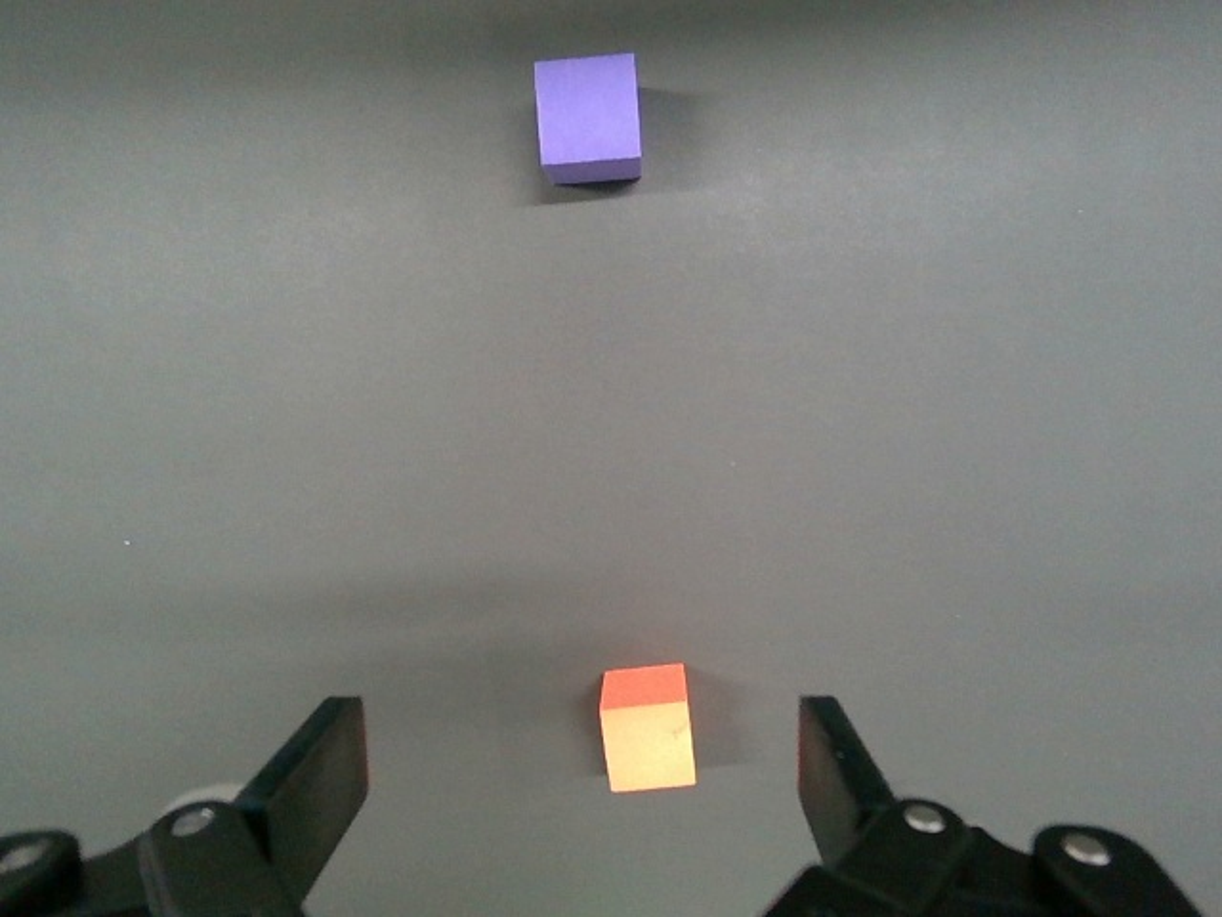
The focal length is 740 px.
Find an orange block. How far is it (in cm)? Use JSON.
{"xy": [646, 728], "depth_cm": 51.1}
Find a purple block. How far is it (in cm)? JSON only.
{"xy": [587, 119], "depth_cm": 44.4}
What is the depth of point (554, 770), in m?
0.580
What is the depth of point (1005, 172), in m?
0.494
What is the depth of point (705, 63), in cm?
49.1
